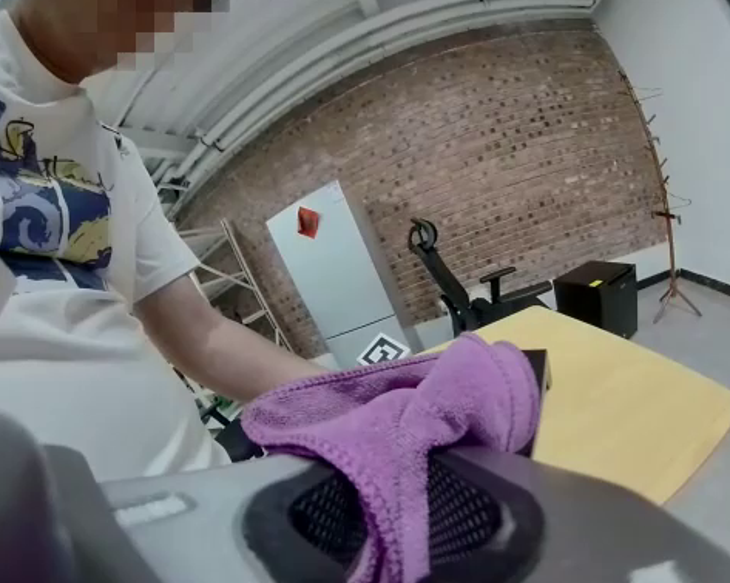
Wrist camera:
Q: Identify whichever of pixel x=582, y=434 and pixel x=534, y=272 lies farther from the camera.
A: My answer is pixel x=534, y=272.
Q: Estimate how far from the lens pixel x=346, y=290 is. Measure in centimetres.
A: 135 centimeters, roughly.
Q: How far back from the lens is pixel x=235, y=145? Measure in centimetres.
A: The camera is 178 centimeters from pixel x=235, y=145.
